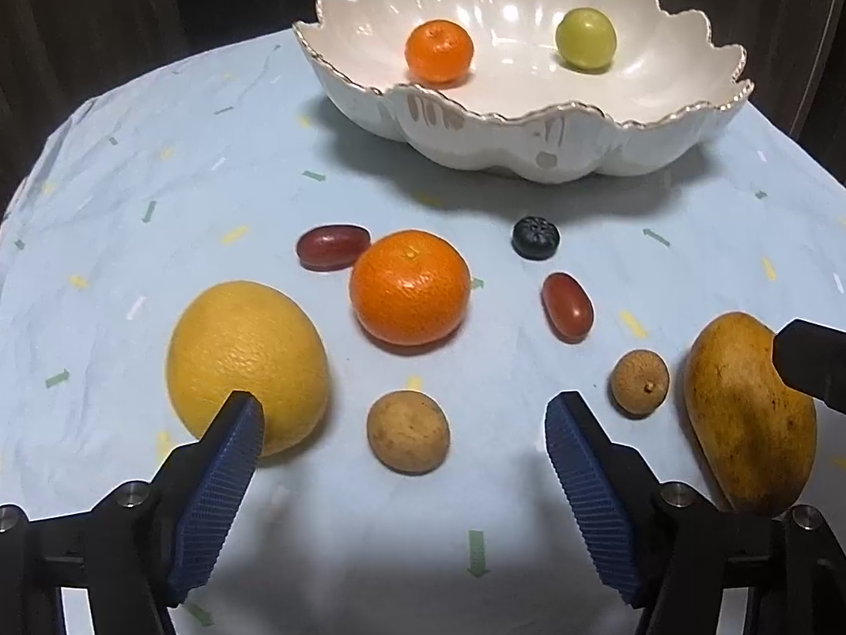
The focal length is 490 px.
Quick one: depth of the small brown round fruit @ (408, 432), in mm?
Depth: 142 mm.
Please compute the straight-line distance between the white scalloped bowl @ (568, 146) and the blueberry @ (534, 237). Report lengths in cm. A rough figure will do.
Close to 4 cm.
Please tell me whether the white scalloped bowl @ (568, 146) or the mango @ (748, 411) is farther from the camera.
The white scalloped bowl, by depth.
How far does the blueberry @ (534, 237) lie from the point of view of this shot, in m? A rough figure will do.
The camera is 0.21 m from the blueberry @ (534, 237).
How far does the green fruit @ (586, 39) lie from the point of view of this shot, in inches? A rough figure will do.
Approximately 12 in.
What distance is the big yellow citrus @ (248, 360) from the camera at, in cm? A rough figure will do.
Depth: 13 cm.
